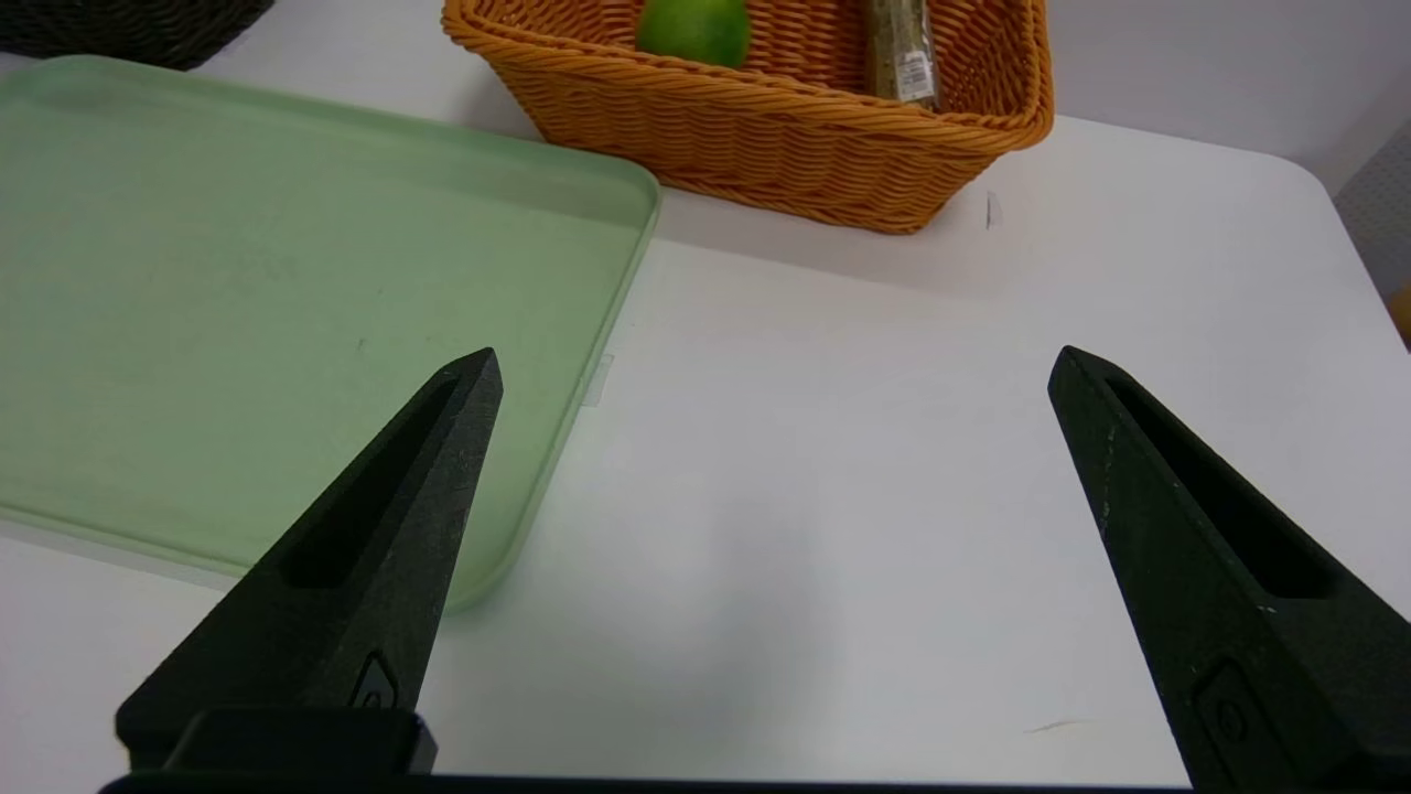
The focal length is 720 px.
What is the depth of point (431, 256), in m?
0.361
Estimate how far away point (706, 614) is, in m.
0.259
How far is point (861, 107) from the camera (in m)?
0.317
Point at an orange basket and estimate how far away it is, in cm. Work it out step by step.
Location: (772, 121)
Opposite edges: (530, 116), (1052, 116)
Size in pixels = 1052 - 530 = 522 px
Real size ≈ 26.1 cm
Depth = focal length × real size / size in pixels = 720 × 26.1 / 522 = 36.0 cm
